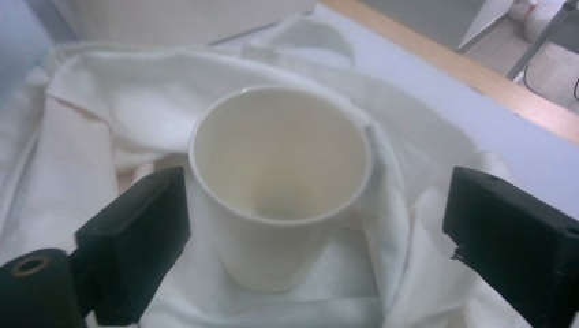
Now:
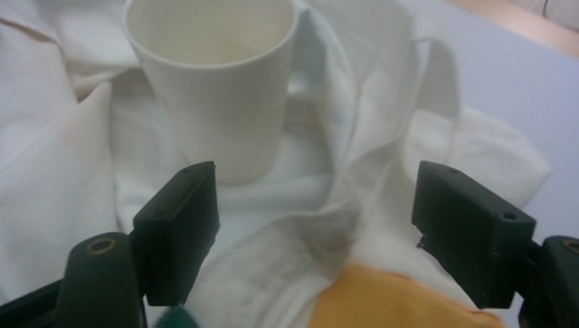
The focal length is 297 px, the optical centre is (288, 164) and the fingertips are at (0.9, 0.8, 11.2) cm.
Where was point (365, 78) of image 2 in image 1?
[419, 195]
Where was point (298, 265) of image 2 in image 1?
out of view
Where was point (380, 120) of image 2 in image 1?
[435, 253]
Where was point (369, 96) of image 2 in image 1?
[423, 222]
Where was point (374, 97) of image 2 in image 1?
[429, 225]
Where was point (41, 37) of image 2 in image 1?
[93, 116]
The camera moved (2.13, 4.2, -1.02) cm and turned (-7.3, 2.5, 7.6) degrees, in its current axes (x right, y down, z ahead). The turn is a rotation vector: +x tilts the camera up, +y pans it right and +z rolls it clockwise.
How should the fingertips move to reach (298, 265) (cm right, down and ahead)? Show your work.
Same point in image 1: out of view, so can't triangulate
Estimated depth ≈ 16.1 cm
Right of the camera = (x - centre x) × depth / focal length = (298 - 288) × 16.1 / 297 = 0.5 cm
Down from the camera = (y - centre y) × depth / focal length = (265 - 164) × 16.1 / 297 = 5.5 cm
From the fingertips = (right, down, depth) - fingertips = (0.5, 5.5, 16.1) - (0.9, 0.8, 11.2) = (-0.4, 4.7, 4.9) cm
Between the fingers? no
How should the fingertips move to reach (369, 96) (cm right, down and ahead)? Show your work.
Same point in image 1: (423, 222)
Lens distortion: small
Without the rotation = (423, 222) rotated by (7.3, -2.5, -7.6) degrees = (410, 166)
Disparity in y = 166 - 96 = 70 px
Pixels from centre = 166 - 164 = 2 px
Depth = (focal length × move down - pixels from centre × move ahead) / disparity = (297 × 4.2 - 2 × (-1.02)) / 70 = (1247.4 - (-2.04)) / 70 = 1249.44 / 70 = 17.8 cm
Right of the camera = (x - centre x) × depth / focal length = (369 - 288) × 17.8 / 297 = 4.9 cm
Down from the camera = (y - centre y) × depth / focal length = (96 - 164) × 17.8 / 297 = -4.1 cm
From the fingertips = (right, down, depth) - fingertips = (4.9, -4.1, 17.8) - (0.9, 0.8, 11.2) = (4.0, -4.9, 6.6) cm
Between the fingers? no
